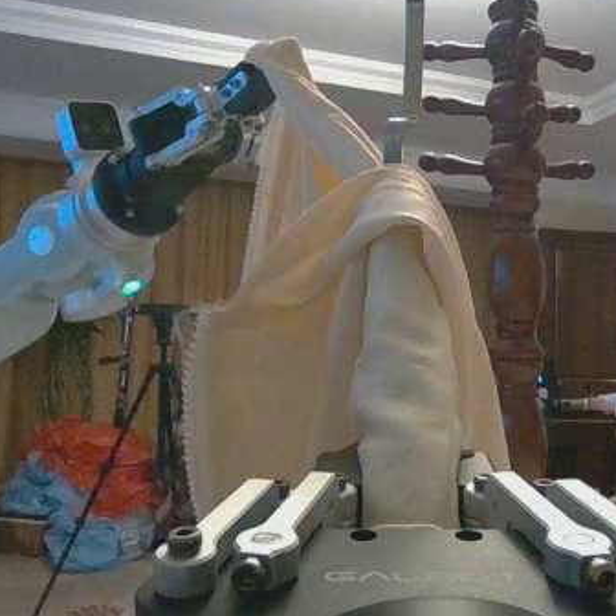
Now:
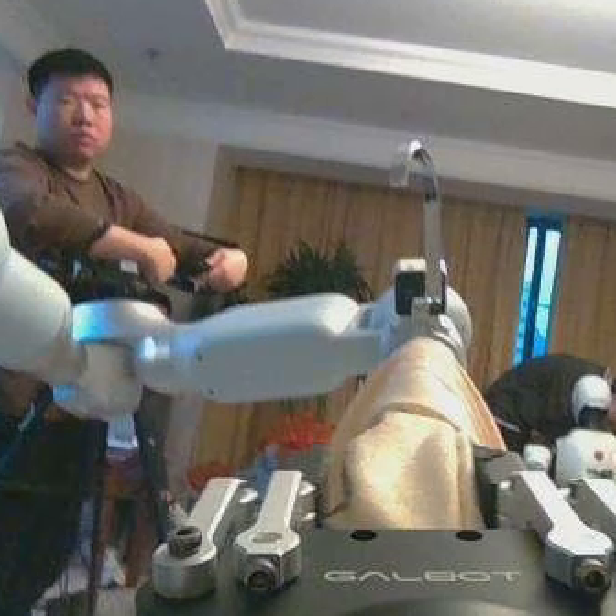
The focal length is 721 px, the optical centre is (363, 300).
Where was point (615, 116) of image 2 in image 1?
[356, 96]
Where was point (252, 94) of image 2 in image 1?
out of view
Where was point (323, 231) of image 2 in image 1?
hidden
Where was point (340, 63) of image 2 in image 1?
[72, 39]
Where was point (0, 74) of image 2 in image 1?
out of view
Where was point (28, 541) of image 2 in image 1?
out of view
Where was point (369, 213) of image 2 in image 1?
hidden
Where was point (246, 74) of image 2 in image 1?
out of view
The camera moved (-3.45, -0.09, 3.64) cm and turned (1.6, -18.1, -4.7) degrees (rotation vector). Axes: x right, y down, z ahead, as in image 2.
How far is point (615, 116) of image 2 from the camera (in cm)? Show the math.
Match in image 1: (356, 96)
Lens distortion: small
Without the rotation = (356, 96) rotated by (-1.6, 18.1, 4.7) degrees = (607, 117)
Shift in x = 607 - 615 = -8 px, too small to triangulate
Depth by eye ≈ 370.0 cm
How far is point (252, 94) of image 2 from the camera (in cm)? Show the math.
Match in image 1: out of view, so can't triangulate
Depth by eye ≈ 415.6 cm
